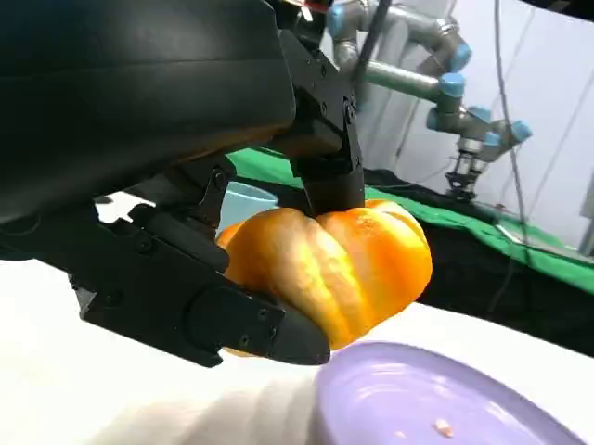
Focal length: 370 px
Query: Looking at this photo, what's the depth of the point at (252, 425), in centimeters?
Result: 21.0 centimeters.
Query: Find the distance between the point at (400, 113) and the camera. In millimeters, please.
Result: 1905 millimeters.
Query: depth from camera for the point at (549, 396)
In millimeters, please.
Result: 354 millimeters.
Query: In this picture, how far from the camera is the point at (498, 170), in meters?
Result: 1.776 meters.
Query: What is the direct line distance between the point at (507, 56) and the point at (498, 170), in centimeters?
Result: 59.0 centimeters.
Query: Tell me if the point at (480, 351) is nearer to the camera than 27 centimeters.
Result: Nope.
